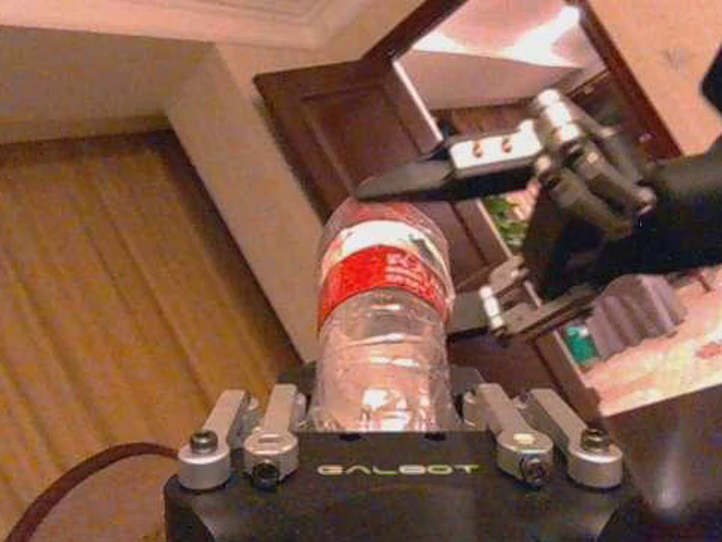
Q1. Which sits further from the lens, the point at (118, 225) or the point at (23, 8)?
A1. the point at (118, 225)

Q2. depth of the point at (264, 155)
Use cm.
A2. ~201 centimeters

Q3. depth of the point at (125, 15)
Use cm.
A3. ~172 centimeters

